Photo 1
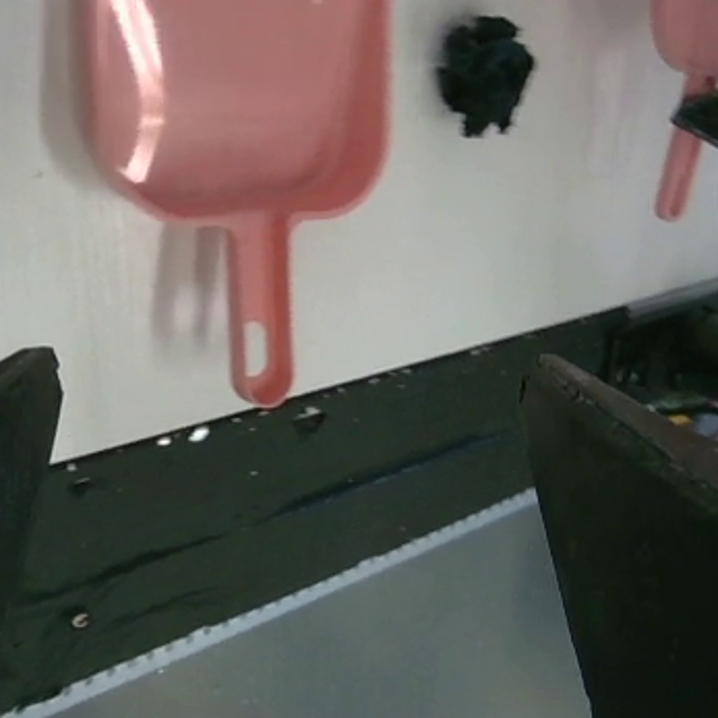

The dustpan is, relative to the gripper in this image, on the left.
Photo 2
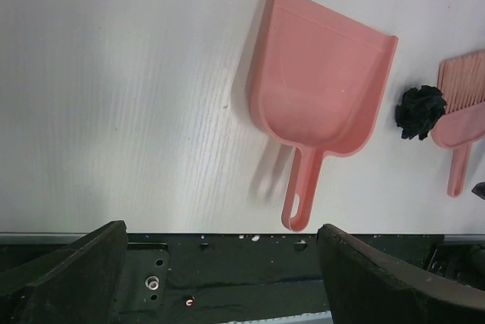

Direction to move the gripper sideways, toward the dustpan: right.
